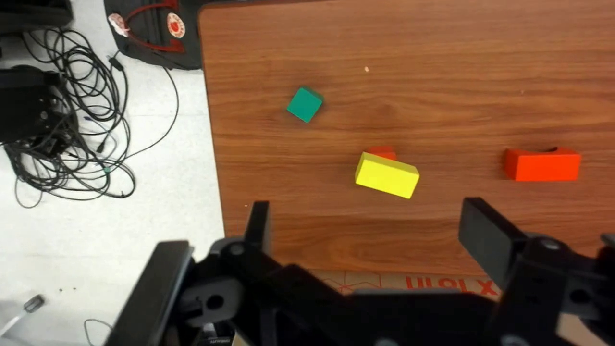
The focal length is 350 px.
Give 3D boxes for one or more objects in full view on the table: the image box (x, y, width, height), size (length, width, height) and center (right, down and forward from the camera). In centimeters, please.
orange block: [504, 148, 77, 33]; [6.8, 3.1, 3.1]; [25.8, -1.4, 39.3] cm

